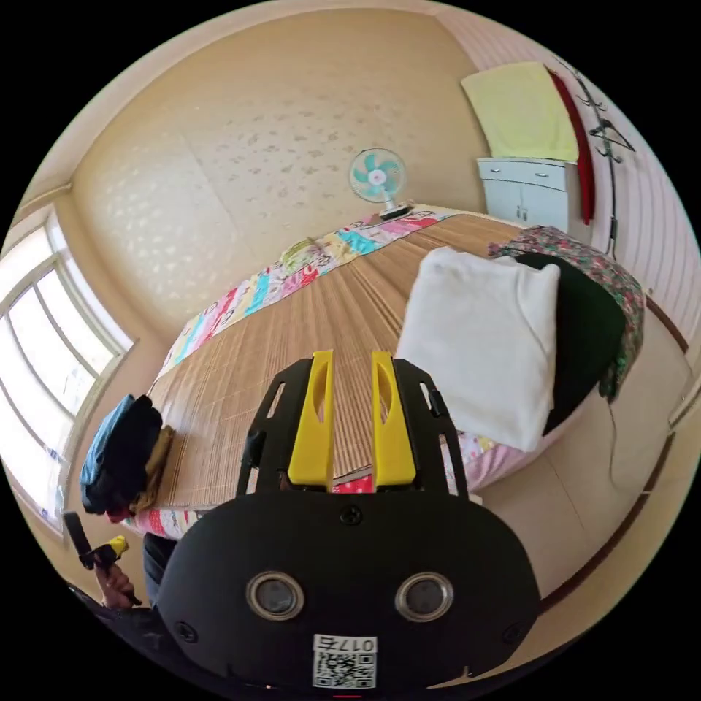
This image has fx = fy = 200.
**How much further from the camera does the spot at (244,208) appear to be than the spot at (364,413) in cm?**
84 centimeters

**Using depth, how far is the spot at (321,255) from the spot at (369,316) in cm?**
84 centimeters

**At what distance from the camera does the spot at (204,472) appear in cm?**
39 centimeters

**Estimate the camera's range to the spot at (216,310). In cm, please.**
139 centimeters

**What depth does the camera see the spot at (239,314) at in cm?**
104 centimeters

